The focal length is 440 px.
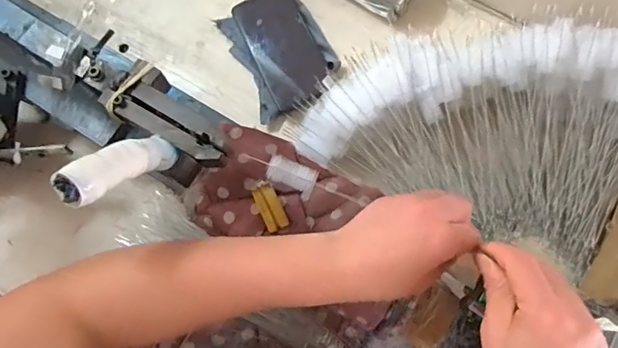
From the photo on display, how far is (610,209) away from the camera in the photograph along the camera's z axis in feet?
1.52

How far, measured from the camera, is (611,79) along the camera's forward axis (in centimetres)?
45.7

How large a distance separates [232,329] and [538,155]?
1.274 ft

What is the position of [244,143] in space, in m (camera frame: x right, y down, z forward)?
(-0.065, -0.031, 0.451)

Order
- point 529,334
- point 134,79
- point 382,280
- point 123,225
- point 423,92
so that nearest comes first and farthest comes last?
point 529,334 < point 382,280 < point 134,79 < point 423,92 < point 123,225

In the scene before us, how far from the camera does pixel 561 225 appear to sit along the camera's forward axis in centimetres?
47.5

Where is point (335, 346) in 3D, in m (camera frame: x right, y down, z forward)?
(0.028, 0.178, 0.447)

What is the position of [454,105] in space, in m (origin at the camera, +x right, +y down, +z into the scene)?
(0.160, -0.074, 0.478)

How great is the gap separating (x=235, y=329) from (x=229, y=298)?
0.598 feet

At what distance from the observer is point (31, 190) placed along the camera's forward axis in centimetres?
54.3

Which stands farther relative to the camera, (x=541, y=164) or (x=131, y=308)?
(x=541, y=164)

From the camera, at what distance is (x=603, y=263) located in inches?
17.30

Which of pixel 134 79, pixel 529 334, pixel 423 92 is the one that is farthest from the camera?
pixel 423 92

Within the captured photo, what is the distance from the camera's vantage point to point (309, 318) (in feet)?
1.49

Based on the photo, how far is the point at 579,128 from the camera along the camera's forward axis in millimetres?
474

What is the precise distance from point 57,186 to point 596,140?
1.653 ft

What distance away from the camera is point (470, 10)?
57.2cm

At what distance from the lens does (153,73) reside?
1.252 ft

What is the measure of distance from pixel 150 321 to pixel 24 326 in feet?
0.23

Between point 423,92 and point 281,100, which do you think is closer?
point 423,92

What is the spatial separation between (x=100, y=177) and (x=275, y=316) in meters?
0.26

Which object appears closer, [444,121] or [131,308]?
[131,308]

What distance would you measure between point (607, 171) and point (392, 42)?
0.27 m
